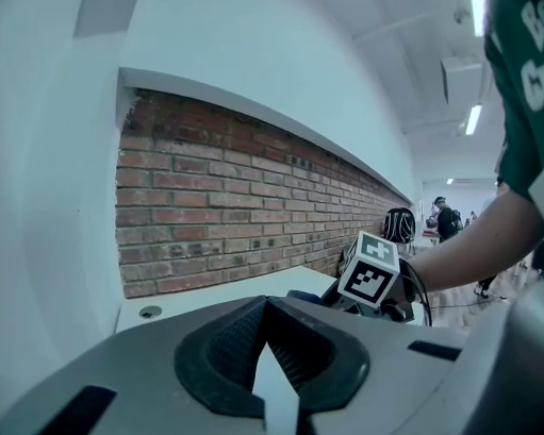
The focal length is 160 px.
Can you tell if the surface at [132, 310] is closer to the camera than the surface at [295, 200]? yes
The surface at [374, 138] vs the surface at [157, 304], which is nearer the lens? the surface at [157, 304]
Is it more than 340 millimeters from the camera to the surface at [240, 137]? yes
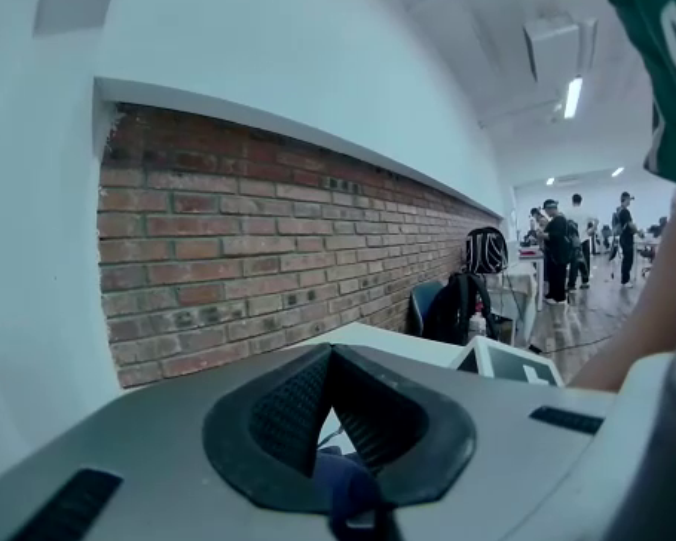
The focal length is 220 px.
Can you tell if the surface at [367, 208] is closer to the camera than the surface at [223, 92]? no
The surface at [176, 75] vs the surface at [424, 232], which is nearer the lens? the surface at [176, 75]
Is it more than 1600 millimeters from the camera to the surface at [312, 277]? no
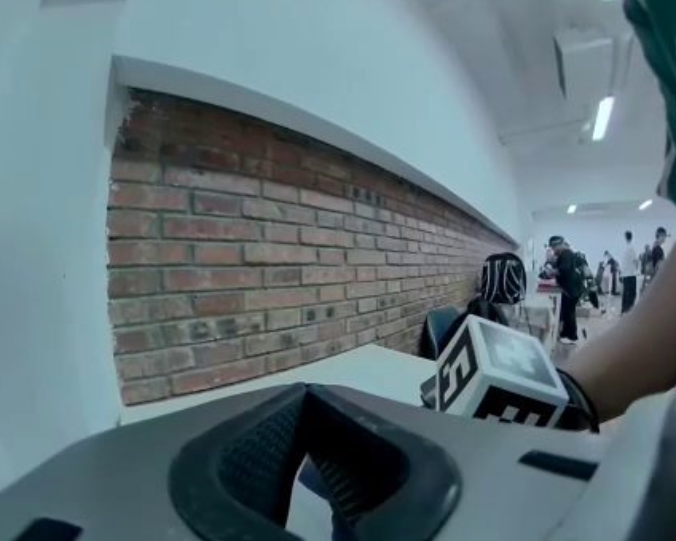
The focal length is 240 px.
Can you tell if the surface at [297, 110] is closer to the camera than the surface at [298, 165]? yes
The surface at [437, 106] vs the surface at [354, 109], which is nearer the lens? the surface at [354, 109]
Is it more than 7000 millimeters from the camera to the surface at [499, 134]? no
